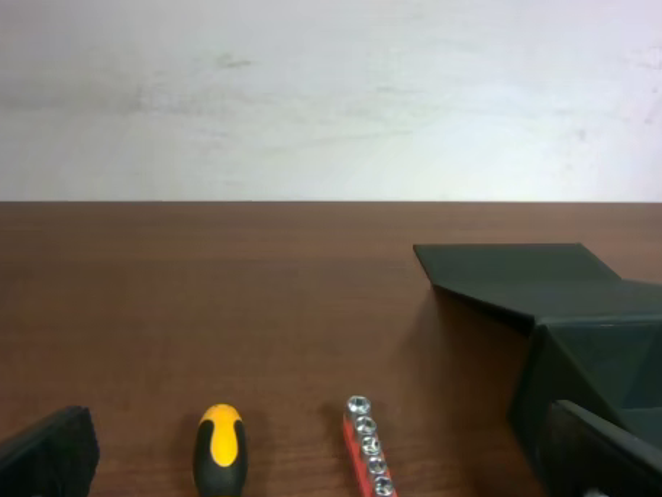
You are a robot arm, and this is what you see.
If the hand keeps moving straight where it points, how far until the fingertips are level with the yellow-and-black screwdriver located at x=219, y=470? A rough figure will do. Write numbers in words.
=> One hundred six millimetres.
Looking at the image, does the yellow-and-black screwdriver located at x=219, y=470 sit to the right of the end effector?
=> No.
I'm the arm. In my wrist camera, how far is the yellow-and-black screwdriver located at x=219, y=470 above or below where I'm pointing? A rough figure will do. Write numbers in words.
=> Down by one hundred thirty-nine millimetres.
